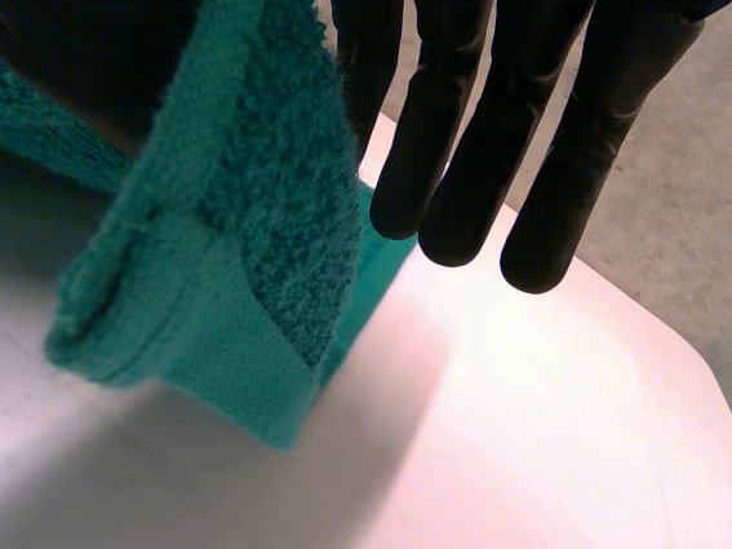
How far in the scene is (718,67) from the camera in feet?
1.665

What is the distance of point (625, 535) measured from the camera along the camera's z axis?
0.256 metres

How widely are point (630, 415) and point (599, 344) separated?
0.086m

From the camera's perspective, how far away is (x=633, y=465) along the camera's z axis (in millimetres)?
305

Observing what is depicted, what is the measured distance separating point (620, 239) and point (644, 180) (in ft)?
0.241

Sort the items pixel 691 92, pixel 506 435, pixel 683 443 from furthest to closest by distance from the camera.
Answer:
1. pixel 691 92
2. pixel 683 443
3. pixel 506 435

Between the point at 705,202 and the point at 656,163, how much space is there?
69mm

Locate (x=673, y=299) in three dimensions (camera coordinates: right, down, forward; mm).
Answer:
(369, 30, 598)

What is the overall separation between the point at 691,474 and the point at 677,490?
3.6 centimetres

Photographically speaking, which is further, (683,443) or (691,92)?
(691,92)

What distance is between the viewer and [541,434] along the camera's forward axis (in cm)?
27.8

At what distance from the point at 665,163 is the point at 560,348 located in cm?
31.3

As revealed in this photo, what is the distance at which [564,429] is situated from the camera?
0.963ft

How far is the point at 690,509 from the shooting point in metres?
0.306

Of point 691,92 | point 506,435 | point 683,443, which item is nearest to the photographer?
point 506,435

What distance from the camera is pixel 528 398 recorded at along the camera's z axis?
0.298 meters

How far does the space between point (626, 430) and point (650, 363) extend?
0.159m

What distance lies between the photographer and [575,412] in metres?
0.313

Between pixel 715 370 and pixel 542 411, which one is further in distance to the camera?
pixel 715 370

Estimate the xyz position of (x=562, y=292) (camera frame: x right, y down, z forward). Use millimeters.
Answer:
(187, 17, 481)

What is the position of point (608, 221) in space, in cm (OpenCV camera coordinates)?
(28.8, -6.3, 59.6)

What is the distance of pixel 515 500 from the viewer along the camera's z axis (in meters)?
0.232
